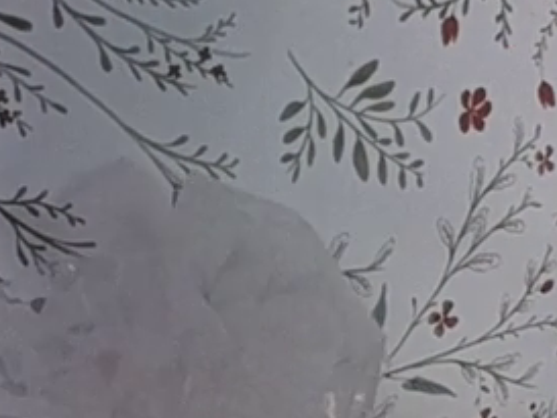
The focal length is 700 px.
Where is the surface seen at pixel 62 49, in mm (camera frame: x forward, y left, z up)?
(178, 58, 42)

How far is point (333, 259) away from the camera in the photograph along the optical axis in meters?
0.230

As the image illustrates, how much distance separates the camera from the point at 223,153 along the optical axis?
0.205 m

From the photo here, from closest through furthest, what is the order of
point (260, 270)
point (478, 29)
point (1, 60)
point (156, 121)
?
point (1, 60), point (156, 121), point (260, 270), point (478, 29)

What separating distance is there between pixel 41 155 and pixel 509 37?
0.170m

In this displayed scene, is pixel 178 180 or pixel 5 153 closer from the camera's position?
pixel 5 153

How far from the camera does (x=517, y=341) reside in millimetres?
281

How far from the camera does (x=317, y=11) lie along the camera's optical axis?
0.682 feet

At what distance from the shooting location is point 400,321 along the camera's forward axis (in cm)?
24.9

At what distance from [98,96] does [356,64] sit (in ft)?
0.272

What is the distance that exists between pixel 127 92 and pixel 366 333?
0.388 feet

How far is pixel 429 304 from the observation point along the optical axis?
25.3 centimetres

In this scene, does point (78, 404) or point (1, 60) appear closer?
point (1, 60)

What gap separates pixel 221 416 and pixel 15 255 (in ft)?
0.280

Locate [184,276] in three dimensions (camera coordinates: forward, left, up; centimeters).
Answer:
(20.6, 2.8, -2.0)

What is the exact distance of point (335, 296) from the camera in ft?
0.762

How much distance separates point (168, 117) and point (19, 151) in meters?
0.043

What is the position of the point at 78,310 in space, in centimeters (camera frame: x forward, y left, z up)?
(19.4, 5.7, -3.0)

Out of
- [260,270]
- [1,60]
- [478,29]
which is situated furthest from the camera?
[478,29]

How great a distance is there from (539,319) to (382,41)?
0.473 feet

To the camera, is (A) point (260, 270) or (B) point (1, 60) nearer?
(B) point (1, 60)

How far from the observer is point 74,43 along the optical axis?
17.9 centimetres

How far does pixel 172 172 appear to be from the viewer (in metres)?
0.199
